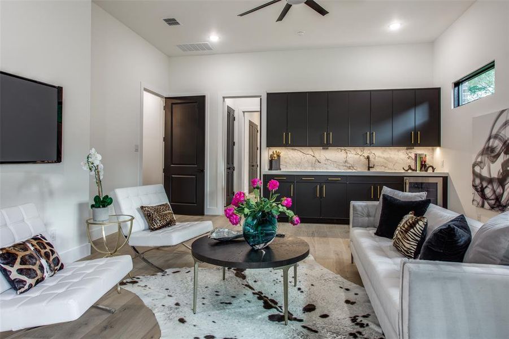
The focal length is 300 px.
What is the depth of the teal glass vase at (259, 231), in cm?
220.7
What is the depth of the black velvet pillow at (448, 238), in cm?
151.1
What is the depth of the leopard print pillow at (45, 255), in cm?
201.2
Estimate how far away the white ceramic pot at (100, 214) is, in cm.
293.0
